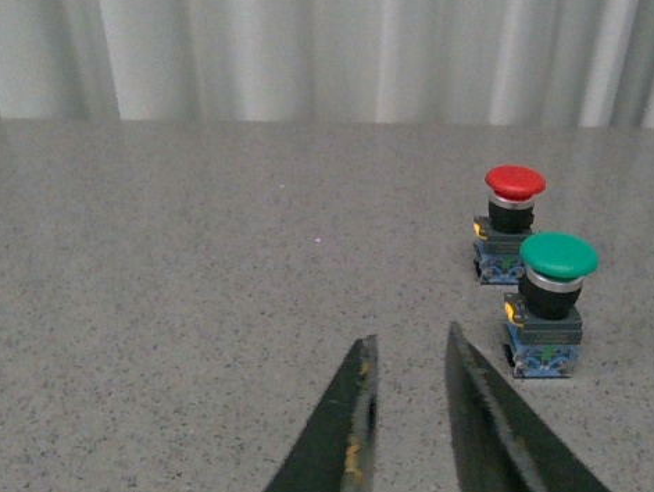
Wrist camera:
Locate the green button and estimate the distance from the camera (cm). If it isn't there, say "n/a". Answer: (x=551, y=321), 28.5 cm
